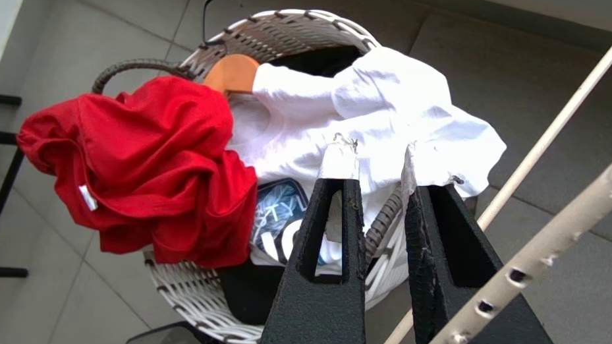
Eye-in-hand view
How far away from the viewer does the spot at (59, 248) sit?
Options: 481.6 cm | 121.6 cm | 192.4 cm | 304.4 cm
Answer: 121.6 cm
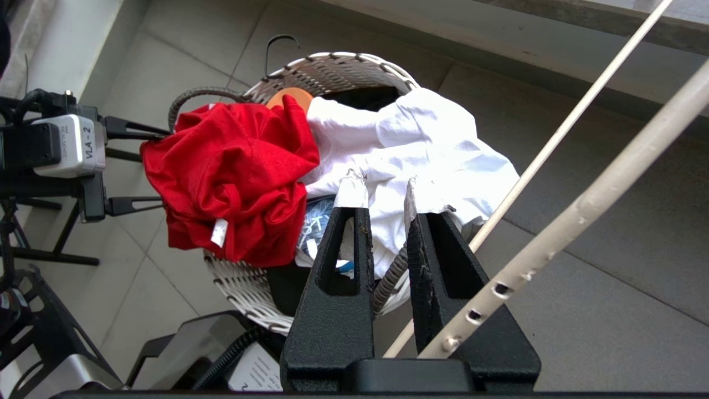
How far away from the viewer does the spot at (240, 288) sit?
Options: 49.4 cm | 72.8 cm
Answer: 49.4 cm
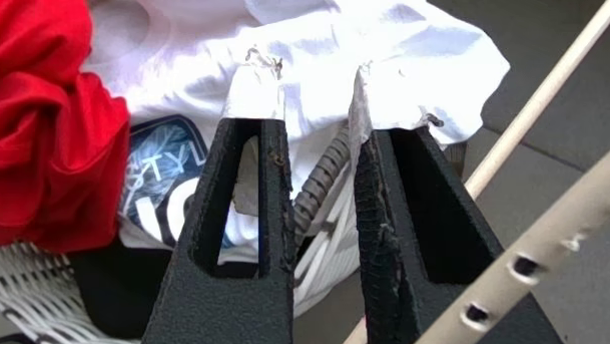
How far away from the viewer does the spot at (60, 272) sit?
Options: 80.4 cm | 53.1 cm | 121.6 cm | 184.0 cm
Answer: 53.1 cm
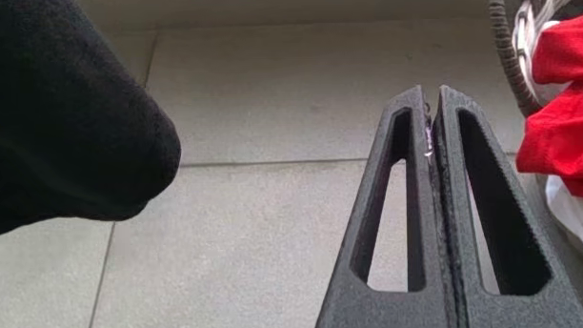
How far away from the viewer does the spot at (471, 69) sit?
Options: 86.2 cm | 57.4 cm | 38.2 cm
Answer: 86.2 cm
